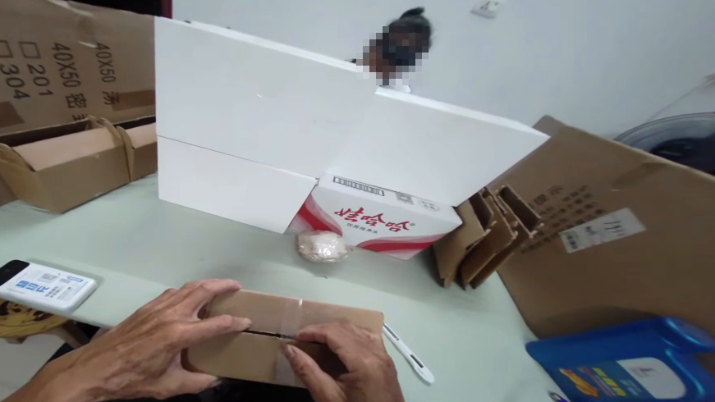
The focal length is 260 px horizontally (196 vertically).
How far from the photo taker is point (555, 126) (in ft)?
3.345

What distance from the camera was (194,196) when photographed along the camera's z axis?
0.540 meters

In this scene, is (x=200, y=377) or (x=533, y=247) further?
(x=533, y=247)

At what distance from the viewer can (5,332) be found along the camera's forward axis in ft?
0.972

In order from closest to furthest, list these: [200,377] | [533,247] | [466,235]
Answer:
[200,377]
[466,235]
[533,247]

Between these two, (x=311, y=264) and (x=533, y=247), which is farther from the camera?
(x=533, y=247)

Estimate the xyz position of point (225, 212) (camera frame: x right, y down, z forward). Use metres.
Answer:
(-0.315, 0.033, 0.580)

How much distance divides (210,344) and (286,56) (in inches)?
19.14

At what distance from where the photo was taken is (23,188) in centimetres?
32.1

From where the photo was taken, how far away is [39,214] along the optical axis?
346 millimetres

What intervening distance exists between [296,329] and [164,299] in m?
0.148

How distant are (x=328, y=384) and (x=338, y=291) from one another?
381 millimetres

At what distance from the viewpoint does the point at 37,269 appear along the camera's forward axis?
25.7 cm

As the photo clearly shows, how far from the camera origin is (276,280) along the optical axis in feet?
1.699

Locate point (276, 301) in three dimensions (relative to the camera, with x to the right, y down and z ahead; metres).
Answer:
(-0.086, 0.152, 0.272)

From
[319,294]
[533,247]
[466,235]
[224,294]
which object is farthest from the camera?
[533,247]

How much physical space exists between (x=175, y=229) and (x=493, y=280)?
846 millimetres

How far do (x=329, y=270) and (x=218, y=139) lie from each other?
1.466 feet

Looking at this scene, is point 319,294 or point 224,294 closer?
point 224,294

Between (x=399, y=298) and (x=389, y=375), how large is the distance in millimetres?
446

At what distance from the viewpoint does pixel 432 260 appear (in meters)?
0.788

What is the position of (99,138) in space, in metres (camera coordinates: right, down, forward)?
(-0.542, -0.194, 0.432)

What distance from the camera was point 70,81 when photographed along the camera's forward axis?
391 millimetres
